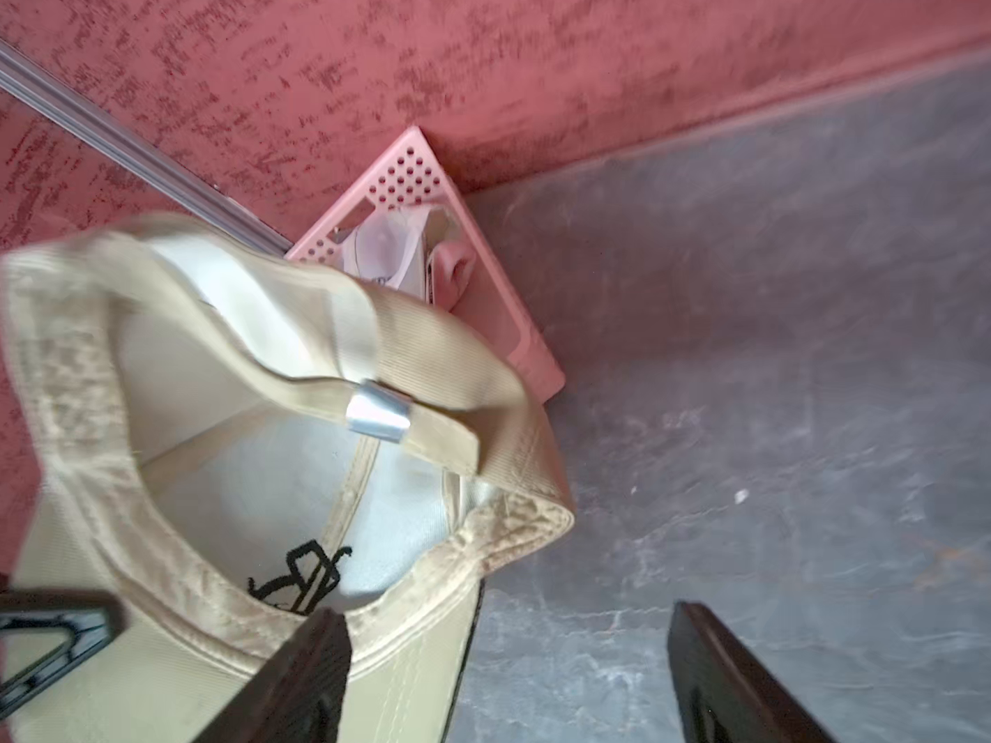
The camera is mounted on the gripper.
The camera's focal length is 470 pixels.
If this photo were flipped horizontally, left to right, would the cap at (x=294, y=447) be on the left or right side of the brim? Answer: left
Rotate this picture by 180°. Which side is the cap at (x=294, y=447) on relative to the brim, right or left? Answer: left
